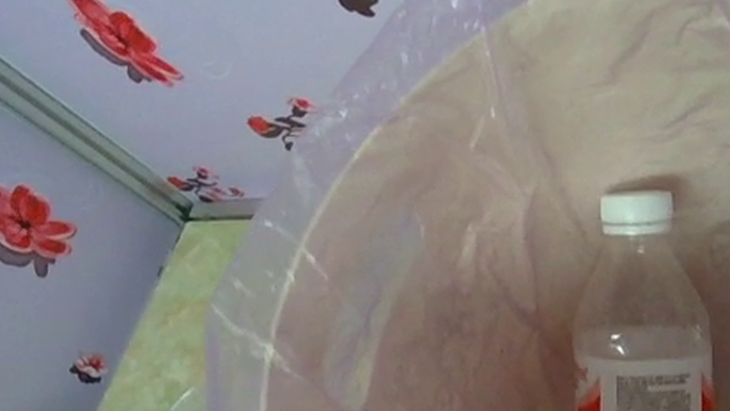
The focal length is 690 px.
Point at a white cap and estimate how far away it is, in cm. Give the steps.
Position in the image: (628, 213)
Edge pixels: (601, 212), (672, 212)
Span in the image = 672 - 601 = 71 px
Physical span ≈ 3.1 cm
Depth = focal length · physical span / span in the image = 690 · 3.1 / 71 = 30.1 cm
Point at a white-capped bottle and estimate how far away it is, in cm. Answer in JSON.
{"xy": [644, 358], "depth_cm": 31.0}
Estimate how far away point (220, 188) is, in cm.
84.8
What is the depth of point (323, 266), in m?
0.255
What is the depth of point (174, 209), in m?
0.900
